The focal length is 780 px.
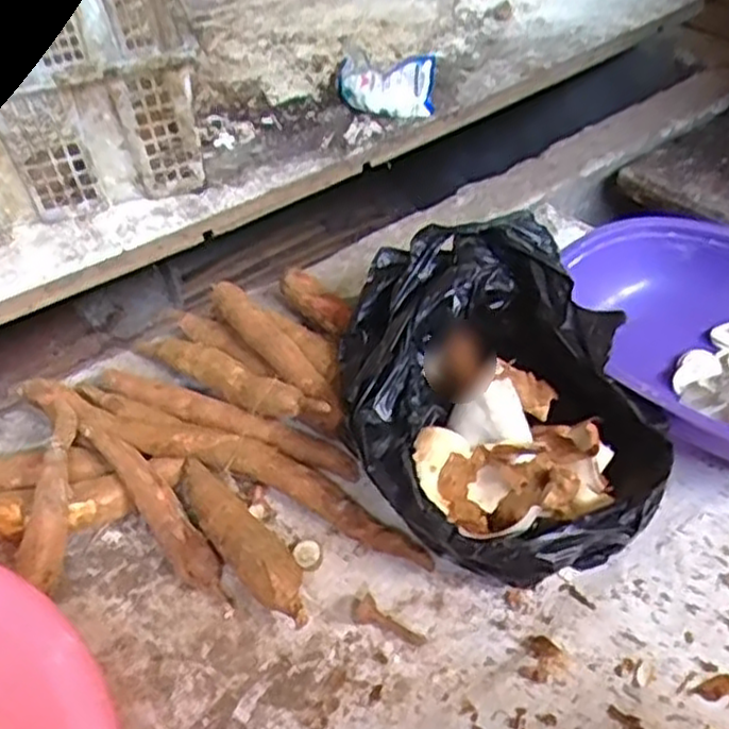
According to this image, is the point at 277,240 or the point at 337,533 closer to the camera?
the point at 337,533

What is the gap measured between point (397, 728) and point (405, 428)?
0.676ft

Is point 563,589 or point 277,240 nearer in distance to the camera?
point 563,589

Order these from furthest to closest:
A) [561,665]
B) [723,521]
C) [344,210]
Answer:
[344,210] > [723,521] > [561,665]

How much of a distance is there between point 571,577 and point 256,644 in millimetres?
219

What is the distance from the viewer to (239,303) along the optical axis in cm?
69.3

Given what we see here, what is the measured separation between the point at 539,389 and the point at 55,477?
370mm

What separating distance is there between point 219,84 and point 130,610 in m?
0.783

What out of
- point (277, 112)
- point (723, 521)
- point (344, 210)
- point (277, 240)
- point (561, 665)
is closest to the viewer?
point (561, 665)

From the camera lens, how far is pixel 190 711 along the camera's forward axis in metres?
0.502

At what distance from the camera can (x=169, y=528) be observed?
1.882 ft

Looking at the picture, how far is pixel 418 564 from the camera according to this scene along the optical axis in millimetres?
543

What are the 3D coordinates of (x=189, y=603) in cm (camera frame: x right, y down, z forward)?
(-12.5, 17.0, 55.7)

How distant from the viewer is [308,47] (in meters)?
1.149

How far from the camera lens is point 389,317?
0.614m

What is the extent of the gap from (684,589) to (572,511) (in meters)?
0.086

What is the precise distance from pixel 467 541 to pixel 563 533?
59 millimetres

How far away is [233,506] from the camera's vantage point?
22.46 inches

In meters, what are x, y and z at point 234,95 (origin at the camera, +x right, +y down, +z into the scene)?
(-0.177, -0.367, 1.068)

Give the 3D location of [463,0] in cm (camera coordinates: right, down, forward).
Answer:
(15.4, -56.5, 122.0)

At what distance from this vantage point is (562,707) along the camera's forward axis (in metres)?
0.474

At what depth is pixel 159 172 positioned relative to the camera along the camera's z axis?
866 millimetres

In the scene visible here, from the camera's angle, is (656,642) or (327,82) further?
(327,82)
